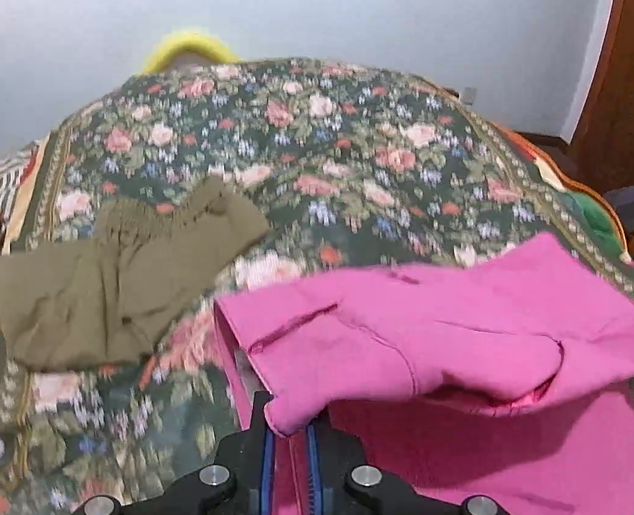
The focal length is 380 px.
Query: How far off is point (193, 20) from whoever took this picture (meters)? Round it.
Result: 1.10
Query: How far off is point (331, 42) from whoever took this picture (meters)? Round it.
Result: 1.32
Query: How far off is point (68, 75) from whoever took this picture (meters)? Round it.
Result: 1.05
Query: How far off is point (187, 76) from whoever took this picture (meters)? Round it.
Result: 0.61
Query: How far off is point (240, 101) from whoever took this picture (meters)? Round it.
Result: 0.59
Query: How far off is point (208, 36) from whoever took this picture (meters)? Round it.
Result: 1.16
